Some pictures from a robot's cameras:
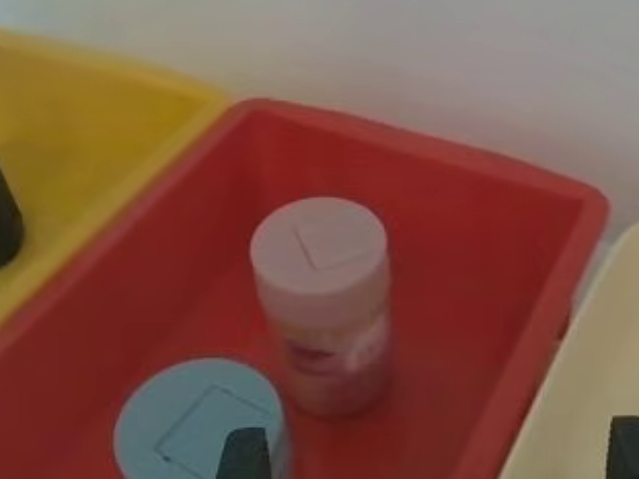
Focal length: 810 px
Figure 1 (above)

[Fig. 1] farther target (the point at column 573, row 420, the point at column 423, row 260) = point at column 423, row 260
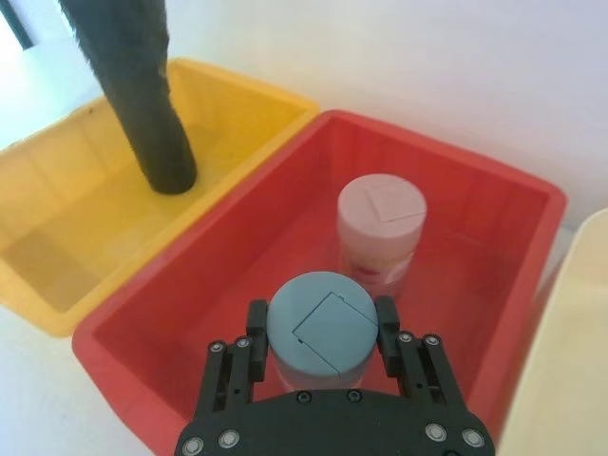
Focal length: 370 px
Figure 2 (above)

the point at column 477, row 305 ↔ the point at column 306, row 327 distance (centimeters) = 18.4
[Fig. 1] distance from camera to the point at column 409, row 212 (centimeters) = 38.9
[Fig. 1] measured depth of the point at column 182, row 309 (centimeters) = 39.6
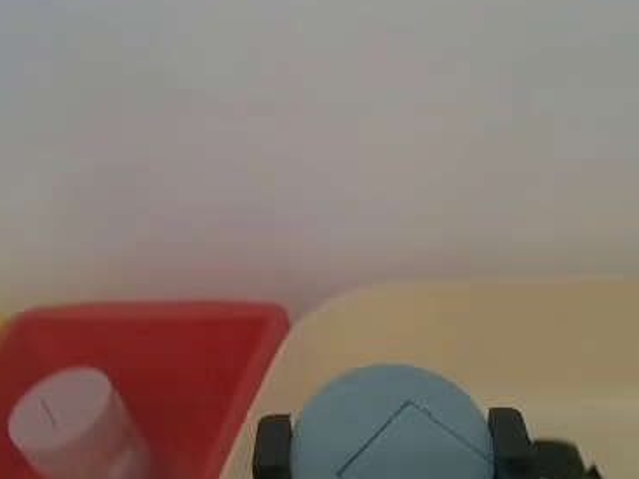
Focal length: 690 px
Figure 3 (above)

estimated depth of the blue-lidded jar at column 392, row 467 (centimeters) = 15.0
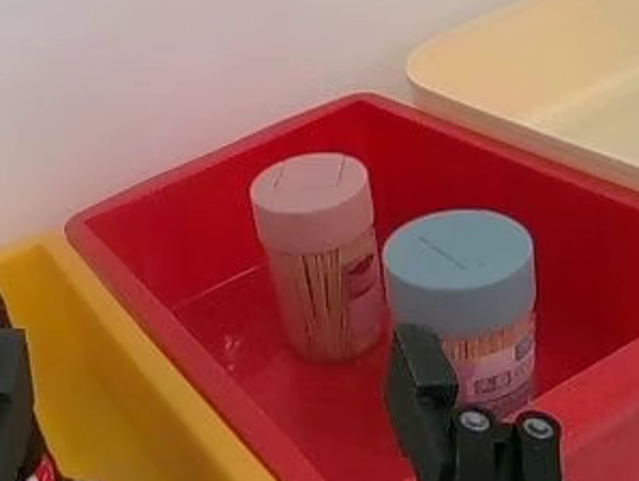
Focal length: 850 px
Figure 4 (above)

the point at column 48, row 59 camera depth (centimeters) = 44.0
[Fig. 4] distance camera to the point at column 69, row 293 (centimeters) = 38.3
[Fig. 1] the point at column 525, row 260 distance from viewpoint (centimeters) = 37.0
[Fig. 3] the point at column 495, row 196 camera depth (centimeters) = 36.6
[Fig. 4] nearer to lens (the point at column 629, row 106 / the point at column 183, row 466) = point at column 183, row 466
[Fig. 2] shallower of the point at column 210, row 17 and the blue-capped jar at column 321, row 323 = blue-capped jar at column 321, row 323
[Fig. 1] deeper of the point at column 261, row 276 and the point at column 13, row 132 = point at column 13, row 132
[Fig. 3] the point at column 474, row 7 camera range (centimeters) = 31.4
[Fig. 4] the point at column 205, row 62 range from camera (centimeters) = 49.4
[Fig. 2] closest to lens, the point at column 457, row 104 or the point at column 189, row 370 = point at column 189, row 370
